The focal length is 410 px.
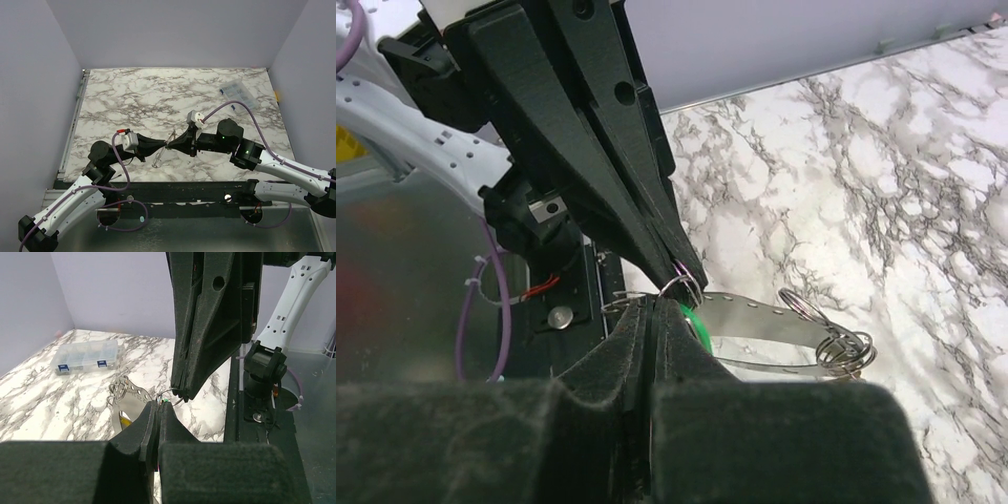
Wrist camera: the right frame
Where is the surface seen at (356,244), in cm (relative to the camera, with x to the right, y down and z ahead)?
(-46.9, -1.5, 59.8)

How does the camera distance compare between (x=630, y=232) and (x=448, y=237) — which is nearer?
(x=630, y=232)

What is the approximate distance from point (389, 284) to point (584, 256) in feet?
0.907

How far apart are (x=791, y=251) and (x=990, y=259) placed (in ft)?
0.693

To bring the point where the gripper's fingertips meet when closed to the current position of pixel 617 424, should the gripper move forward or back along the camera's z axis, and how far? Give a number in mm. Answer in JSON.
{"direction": "back", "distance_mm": 99}

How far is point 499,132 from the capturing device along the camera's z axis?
17.5cm

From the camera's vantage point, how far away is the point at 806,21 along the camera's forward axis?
649 mm

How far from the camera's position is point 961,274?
43.8 centimetres

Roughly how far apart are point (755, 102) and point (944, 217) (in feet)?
1.040

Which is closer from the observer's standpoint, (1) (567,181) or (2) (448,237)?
(1) (567,181)

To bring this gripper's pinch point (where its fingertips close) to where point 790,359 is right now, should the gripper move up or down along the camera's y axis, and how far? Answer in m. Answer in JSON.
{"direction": "down", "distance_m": 0.086}

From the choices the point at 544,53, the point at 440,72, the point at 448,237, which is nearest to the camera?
the point at 544,53

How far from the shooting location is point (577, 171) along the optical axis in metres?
0.154

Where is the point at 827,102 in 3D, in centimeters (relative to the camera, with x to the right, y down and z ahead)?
(23.1, -22.9, 61.9)

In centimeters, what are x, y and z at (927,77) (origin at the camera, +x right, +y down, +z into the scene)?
(38.3, -27.1, 62.0)

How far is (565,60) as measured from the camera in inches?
6.07

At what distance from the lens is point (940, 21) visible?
2.298 feet

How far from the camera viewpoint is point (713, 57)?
2.180ft

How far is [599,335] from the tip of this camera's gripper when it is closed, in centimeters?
32.9

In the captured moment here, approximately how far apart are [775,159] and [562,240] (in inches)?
12.17

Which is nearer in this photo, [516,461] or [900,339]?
[516,461]

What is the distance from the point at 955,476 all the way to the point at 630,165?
38.2cm

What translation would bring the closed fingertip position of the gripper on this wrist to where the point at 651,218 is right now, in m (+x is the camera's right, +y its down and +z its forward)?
(-0.004, -0.033, 0.011)

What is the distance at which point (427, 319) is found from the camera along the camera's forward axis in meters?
0.504

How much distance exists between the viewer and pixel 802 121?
605 millimetres

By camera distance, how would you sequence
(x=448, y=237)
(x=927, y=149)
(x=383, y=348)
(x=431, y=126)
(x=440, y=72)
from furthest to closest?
(x=448, y=237) → (x=927, y=149) → (x=383, y=348) → (x=431, y=126) → (x=440, y=72)

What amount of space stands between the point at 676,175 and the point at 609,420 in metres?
0.551
